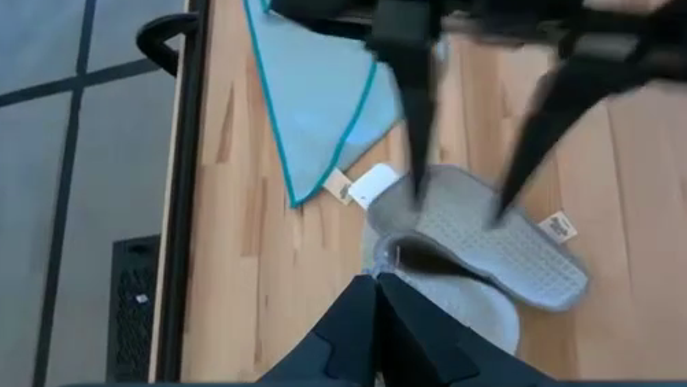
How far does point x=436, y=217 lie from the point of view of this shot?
390 millimeters
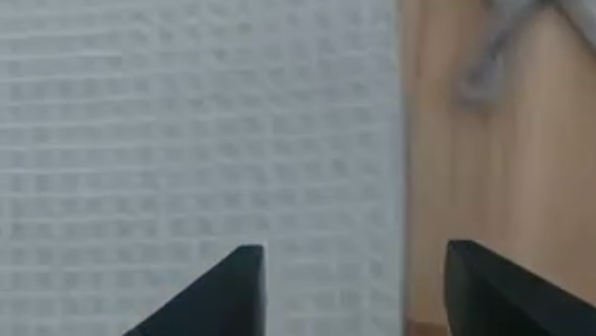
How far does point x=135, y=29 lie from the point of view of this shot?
190 millimeters
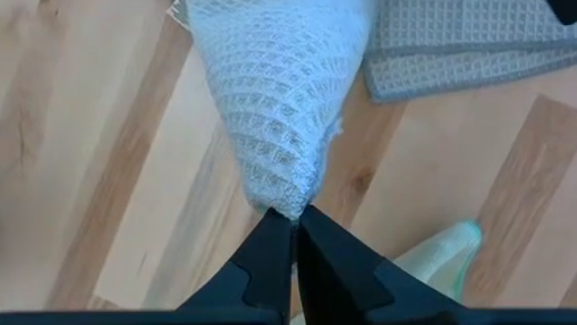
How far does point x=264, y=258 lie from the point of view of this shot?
76 millimeters
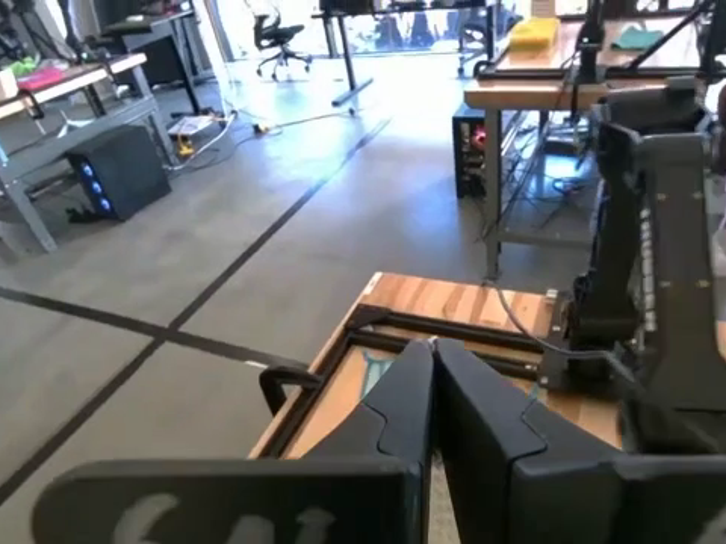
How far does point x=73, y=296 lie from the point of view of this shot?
2677 millimeters
